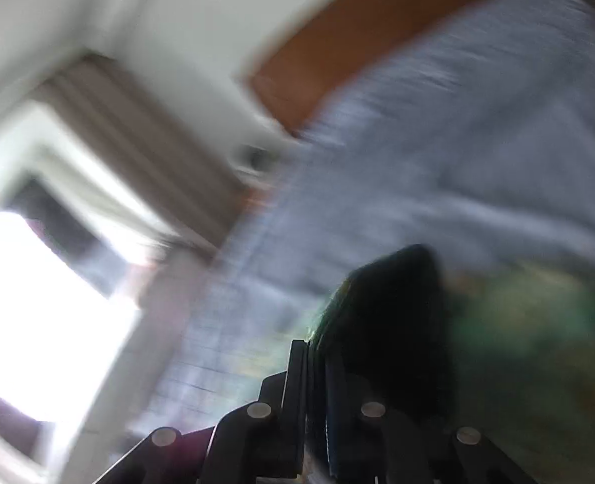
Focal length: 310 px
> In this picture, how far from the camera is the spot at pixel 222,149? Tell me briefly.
I'd say 2.35 m.
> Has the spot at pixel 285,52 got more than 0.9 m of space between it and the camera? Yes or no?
Yes.
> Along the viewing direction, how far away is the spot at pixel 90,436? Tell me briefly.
That's 1.39 m.
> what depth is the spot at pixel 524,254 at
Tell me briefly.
I'd say 0.29 m.
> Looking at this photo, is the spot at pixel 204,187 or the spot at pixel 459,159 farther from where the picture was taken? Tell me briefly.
The spot at pixel 204,187 lies farther out.
